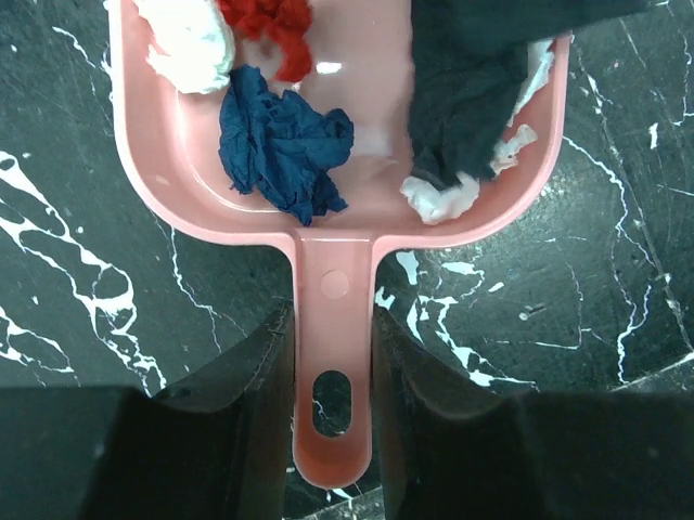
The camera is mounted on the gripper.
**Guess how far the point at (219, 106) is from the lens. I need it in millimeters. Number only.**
155

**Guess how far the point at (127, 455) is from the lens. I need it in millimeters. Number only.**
33

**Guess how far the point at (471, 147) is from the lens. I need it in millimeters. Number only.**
131

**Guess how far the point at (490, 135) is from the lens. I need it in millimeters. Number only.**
129

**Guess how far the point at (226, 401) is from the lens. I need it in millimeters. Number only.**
66

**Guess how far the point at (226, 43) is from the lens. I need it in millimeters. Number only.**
141

